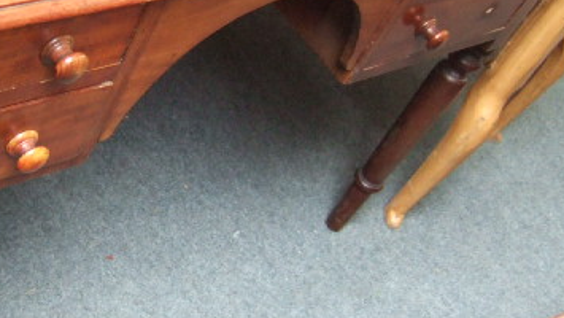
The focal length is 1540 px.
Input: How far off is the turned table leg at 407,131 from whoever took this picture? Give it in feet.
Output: 7
